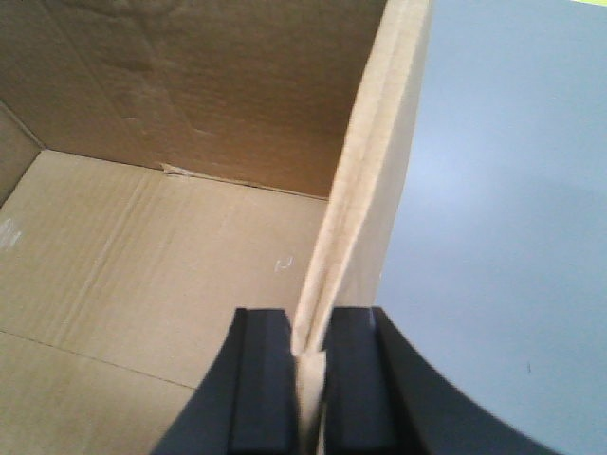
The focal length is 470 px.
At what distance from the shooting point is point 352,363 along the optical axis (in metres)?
0.09

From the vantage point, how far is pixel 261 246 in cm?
33.2

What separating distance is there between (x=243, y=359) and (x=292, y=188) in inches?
10.09

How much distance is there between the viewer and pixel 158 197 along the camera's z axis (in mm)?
360

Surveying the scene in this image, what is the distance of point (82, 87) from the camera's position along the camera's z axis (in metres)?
0.30

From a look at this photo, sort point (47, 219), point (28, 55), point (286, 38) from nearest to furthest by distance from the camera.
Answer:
point (286, 38)
point (28, 55)
point (47, 219)

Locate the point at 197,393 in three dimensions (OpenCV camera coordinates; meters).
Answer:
(-0.018, 0.032, 0.082)

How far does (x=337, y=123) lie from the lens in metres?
0.27

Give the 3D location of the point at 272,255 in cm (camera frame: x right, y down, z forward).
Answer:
(-2.1, 3.1, 32.8)

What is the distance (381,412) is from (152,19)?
0.21 meters

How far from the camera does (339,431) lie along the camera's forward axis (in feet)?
0.25

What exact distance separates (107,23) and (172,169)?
135mm

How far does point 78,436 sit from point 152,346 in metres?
0.07

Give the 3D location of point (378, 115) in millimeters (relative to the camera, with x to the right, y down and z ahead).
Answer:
(17, -22, 106)

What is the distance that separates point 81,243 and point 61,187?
5.7 cm

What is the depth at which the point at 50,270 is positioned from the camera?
341 mm

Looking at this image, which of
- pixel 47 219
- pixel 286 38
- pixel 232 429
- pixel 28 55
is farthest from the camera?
pixel 47 219

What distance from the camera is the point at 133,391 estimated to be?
0.30 m

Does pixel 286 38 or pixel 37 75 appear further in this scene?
pixel 37 75

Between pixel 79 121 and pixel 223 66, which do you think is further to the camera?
pixel 79 121

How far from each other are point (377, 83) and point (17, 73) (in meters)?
0.29

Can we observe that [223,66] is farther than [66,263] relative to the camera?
No

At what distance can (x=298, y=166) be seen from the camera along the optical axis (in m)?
0.31
